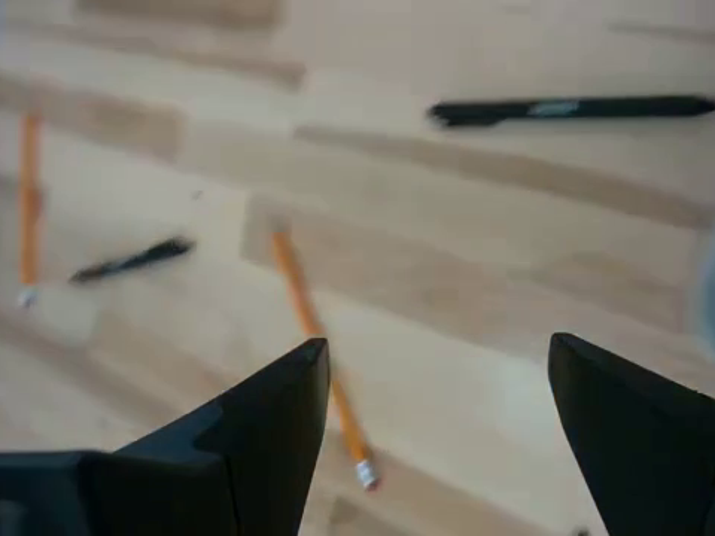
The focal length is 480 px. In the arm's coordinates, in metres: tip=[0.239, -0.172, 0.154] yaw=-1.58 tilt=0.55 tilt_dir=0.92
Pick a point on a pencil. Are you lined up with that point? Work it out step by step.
Pencil: pixel (304, 308)
Going straight down, the gripper lands at: (550, 299)
Error right in the picture ≈ -0.158 m
Error up in the picture ≈ -0.010 m
Picture right, in the arm's axes = (cos(yaw), sin(yaw)) = (cos(-1.58), sin(-1.58)) = (-0.009, -1.000)
Picture up, in the arm's axes = (-sin(yaw), cos(yaw)) = (1.000, -0.009)
Move = error right * picture right + error up * picture up = -0.158 * (-0.009, -1.000) + (-0.010) * (1.000, -0.009) = (-0.009, 0.158) m
Goal = tip + move = (0.239, -0.172) + (-0.009, 0.158) = (0.230, -0.014) m
Length of the move = sqrt((-0.009)^2 + 0.158^2) = 0.158 m
Lined up (within 0.02 m)? 0.158 >= 0.02, so no
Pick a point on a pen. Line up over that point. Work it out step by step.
Pen: pixel (575, 109)
Going straight down, the gripper lands at: (550, 299)
Error right in the picture ≈ 0.013 m
Error up in the picture ≈ 0.097 m
Picture right, in the arm's axes = (cos(yaw), sin(yaw)) = (cos(-1.58), sin(-1.58)) = (-0.009, -1.000)
Picture up, in the arm's axes = (-sin(yaw), cos(yaw)) = (1.000, -0.009)
Move = error right * picture right + error up * picture up = 0.013 * (-0.009, -1.000) + 0.097 * (1.000, -0.009) = (0.097, -0.014) m
Goal = tip + move = (0.239, -0.172) + (0.097, -0.014) = (0.336, -0.186) m
Length of the move = sqrt(0.097^2 + (-0.014)^2) = 0.098 m
Already lined up (within 0.02 m)? 0.098 >= 0.02, so no
